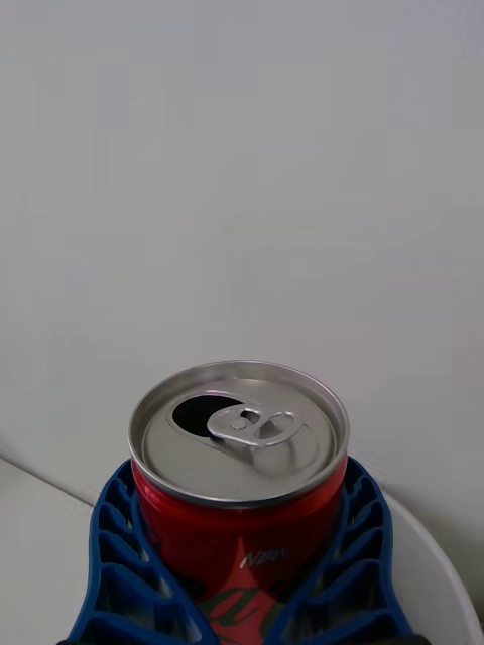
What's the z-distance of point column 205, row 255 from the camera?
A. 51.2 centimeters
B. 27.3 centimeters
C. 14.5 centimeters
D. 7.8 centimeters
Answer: B
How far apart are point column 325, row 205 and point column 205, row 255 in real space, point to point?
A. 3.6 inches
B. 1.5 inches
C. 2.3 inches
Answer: A
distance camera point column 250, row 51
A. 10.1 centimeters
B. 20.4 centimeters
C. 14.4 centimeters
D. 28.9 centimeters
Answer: B
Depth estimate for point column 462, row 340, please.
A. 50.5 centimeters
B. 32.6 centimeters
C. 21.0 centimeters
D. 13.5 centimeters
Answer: C
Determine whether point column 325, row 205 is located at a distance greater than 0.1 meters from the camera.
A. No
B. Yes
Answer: B
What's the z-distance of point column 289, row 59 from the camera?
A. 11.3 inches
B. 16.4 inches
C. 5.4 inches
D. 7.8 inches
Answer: D
